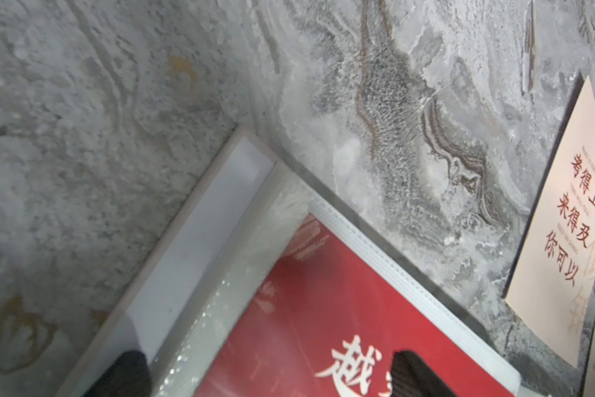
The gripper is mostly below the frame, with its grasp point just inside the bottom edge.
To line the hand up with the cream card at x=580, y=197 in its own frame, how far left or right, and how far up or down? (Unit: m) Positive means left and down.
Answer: [-0.198, 0.031]
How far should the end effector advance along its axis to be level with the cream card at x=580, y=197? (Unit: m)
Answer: 0.138
